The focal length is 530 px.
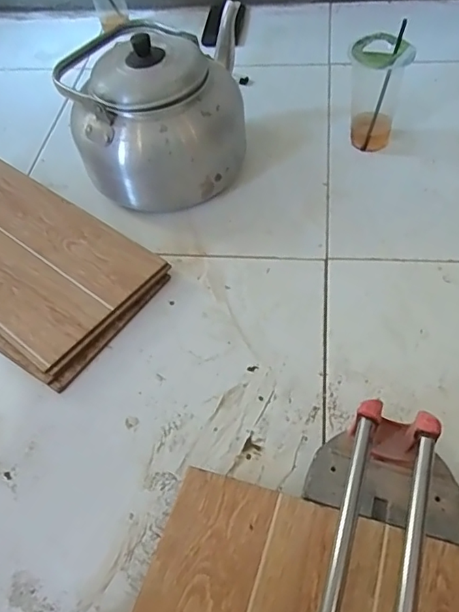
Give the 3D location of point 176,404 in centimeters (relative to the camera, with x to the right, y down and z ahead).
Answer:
(-6.1, 11.4, 61.8)

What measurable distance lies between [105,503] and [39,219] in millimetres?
427

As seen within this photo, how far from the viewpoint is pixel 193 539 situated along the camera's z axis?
19.69 inches

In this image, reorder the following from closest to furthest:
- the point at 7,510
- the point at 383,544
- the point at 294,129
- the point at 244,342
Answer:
the point at 383,544, the point at 7,510, the point at 244,342, the point at 294,129

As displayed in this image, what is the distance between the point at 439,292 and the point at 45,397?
0.503 m

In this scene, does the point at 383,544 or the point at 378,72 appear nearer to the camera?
the point at 383,544

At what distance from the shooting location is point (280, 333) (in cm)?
66.4

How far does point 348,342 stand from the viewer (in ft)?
2.123

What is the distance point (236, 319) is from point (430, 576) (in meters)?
0.352

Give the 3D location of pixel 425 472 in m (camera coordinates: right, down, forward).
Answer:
(0.173, 0.146, 0.468)

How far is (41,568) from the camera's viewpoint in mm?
528

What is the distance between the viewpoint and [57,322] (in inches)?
26.00

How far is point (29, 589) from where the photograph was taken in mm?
517

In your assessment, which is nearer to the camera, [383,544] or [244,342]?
[383,544]

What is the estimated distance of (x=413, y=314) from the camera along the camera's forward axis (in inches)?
26.00

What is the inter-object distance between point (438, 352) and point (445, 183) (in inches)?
12.22

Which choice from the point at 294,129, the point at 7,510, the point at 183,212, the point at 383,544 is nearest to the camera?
the point at 383,544

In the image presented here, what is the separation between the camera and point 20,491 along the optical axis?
0.582 meters

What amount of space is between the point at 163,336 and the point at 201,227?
0.196 m

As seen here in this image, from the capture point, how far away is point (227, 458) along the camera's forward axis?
57.4 centimetres

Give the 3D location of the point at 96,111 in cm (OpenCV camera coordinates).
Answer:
(-18.1, -26.4, 72.4)

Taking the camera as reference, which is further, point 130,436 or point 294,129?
point 294,129

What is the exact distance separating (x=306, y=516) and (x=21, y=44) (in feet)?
3.784
